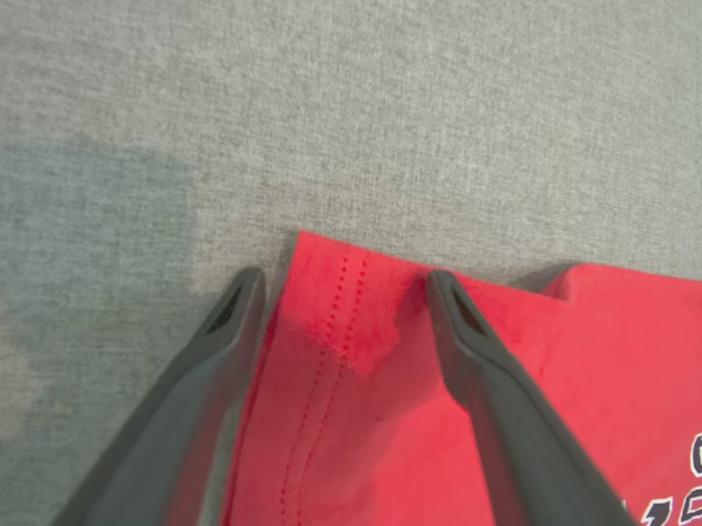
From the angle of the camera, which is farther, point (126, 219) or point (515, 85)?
point (515, 85)

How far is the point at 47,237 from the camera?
0.08 m

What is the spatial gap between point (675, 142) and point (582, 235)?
0.236ft

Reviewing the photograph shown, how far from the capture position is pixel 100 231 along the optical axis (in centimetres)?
8.3

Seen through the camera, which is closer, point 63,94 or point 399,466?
point 63,94

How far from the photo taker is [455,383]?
86mm

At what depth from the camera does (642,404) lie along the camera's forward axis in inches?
6.93

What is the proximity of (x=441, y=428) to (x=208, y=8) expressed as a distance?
130 millimetres

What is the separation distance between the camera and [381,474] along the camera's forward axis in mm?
119

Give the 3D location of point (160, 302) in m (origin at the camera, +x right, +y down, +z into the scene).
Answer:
(-0.043, 0.009, 0.090)

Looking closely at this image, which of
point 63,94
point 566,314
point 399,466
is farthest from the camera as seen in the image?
point 566,314

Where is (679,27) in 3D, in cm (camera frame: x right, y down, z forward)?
(14.1, -10.1, 17.3)

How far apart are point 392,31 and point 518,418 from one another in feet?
0.33

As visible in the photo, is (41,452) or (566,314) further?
(566,314)

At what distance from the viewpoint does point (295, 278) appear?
10.1cm

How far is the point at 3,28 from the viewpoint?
72 millimetres

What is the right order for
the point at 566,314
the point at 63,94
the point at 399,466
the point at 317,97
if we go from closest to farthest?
the point at 63,94 < the point at 317,97 < the point at 399,466 < the point at 566,314

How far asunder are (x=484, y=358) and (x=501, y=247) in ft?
0.20

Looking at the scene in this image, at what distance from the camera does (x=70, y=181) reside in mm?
80

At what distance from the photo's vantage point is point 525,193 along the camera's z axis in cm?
13.6

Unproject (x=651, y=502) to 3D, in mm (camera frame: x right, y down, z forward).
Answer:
(143, 115, 194)

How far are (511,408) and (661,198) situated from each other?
0.15 m

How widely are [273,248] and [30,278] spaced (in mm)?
52
